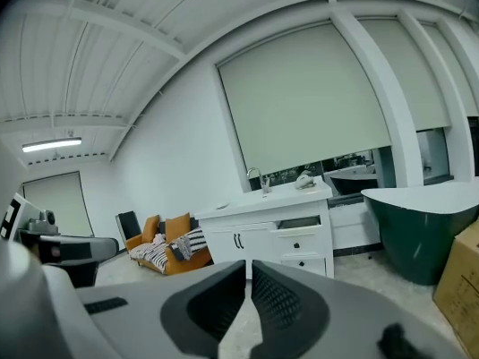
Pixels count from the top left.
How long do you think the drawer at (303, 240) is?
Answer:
27 cm.
